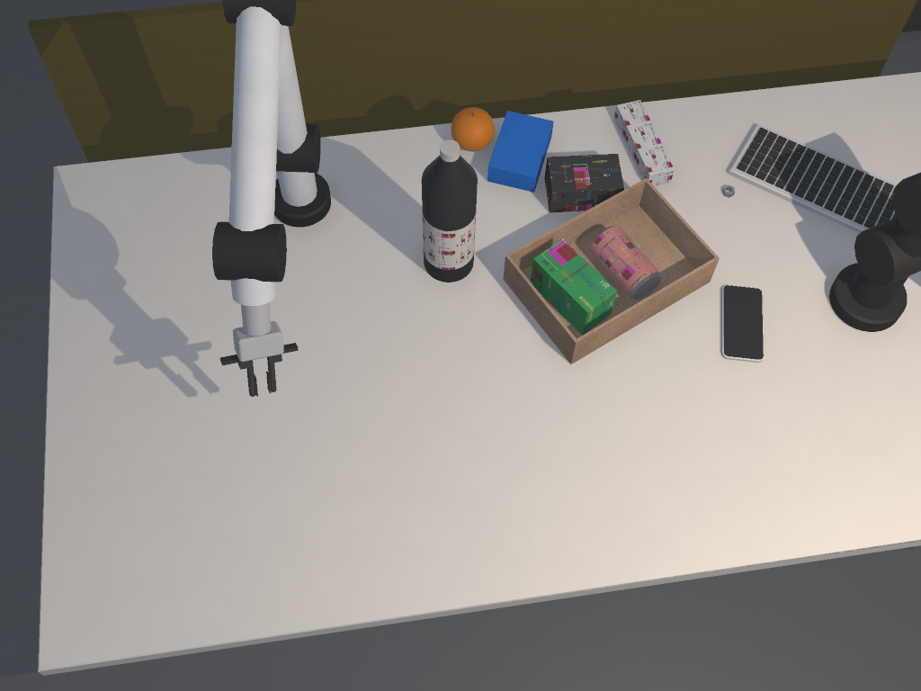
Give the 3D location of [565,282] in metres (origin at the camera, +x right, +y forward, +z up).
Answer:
(0.173, 1.810, 0.105)

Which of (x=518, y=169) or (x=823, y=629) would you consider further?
(x=823, y=629)

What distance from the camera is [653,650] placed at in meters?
2.482

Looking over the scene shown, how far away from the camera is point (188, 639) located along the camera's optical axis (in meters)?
1.598

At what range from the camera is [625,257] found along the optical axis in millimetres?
1850

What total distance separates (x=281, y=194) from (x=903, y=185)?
1.021m

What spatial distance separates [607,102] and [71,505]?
1415mm

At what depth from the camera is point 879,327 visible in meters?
1.850

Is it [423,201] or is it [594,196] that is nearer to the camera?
[423,201]

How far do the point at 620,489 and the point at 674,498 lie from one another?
0.085 meters

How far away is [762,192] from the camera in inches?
78.93

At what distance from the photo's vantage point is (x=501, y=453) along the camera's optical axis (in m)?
1.748

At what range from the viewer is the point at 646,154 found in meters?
1.993

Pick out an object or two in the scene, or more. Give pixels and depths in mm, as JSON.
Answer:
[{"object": "box", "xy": [572, 286], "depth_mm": 1806}]

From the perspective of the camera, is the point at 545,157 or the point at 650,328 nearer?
the point at 650,328

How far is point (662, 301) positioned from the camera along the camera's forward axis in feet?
6.060

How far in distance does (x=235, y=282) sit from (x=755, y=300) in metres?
0.894

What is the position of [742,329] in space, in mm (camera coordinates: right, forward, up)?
(477, 1854, 27)
